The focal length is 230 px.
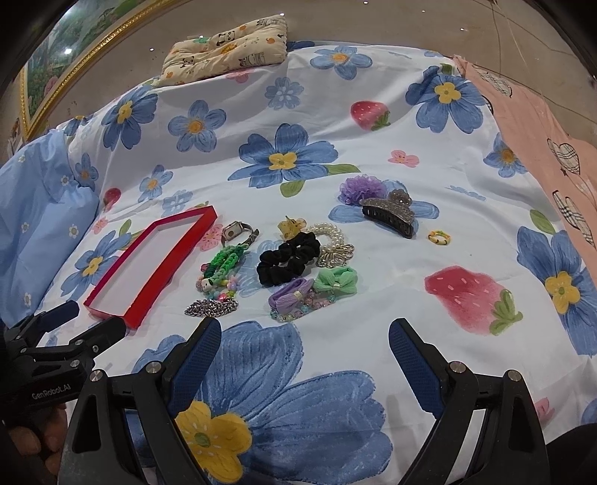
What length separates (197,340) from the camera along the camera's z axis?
89 mm

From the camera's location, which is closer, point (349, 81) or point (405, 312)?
point (405, 312)

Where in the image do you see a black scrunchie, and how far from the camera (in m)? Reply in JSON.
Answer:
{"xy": [287, 258], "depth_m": 0.297}

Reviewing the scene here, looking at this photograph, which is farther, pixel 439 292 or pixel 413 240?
pixel 413 240

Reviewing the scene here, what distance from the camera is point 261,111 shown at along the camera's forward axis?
0.558 meters

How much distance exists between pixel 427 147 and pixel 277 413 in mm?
633

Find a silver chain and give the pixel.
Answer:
(211,307)

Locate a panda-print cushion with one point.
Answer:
(224,47)

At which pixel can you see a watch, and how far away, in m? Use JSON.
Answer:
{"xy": [239, 231], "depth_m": 0.386}

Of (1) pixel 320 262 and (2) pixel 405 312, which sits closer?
(2) pixel 405 312

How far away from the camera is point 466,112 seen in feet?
1.337

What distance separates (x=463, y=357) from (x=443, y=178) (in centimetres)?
42.8

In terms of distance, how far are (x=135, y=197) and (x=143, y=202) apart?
2.77 inches

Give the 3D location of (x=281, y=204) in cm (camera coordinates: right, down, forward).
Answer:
(-4.1, -9.6, 42.2)

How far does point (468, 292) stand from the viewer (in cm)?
20.4

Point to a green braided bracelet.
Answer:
(224, 259)

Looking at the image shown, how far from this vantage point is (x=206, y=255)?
1.162 ft

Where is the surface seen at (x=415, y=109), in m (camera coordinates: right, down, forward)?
(0.319, -0.417, 0.496)

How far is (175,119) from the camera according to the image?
1.707ft

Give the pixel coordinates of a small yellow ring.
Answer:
[438,237]

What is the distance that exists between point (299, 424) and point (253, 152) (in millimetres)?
638

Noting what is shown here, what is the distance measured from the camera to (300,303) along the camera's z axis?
0.232 metres

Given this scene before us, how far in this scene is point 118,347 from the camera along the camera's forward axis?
0.219 meters
